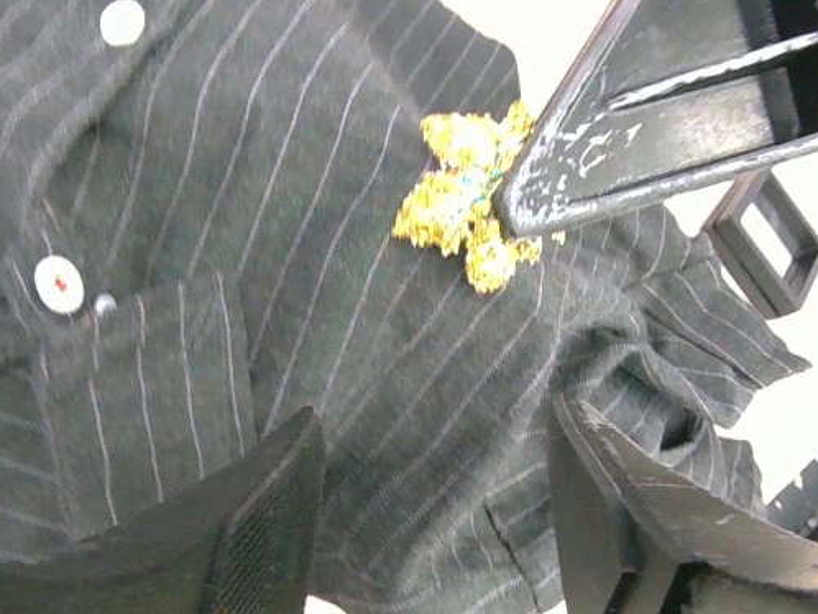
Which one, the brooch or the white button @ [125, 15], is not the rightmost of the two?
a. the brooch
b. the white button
b
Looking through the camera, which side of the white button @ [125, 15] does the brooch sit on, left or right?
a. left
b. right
b
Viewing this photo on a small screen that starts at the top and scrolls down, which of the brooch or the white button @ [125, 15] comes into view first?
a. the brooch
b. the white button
b
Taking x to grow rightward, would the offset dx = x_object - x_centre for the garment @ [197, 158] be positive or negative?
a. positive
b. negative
b
